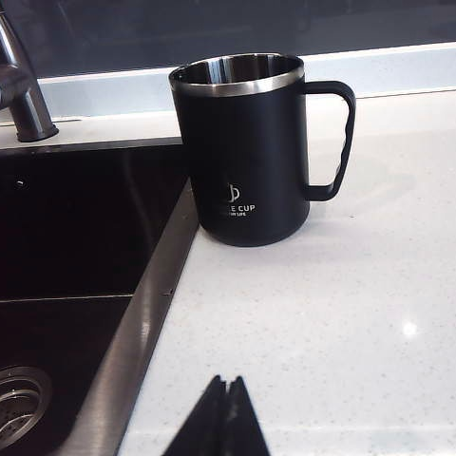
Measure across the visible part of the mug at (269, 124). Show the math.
Actual span: about 12.8 cm
Opposite edges: (254, 53), (292, 232)
Span in the image = sqrt((292 - 254)^2 + (232 - 53)^2) = 183 px
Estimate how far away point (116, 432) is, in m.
0.184
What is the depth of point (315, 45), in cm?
55.3
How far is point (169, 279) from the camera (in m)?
0.270
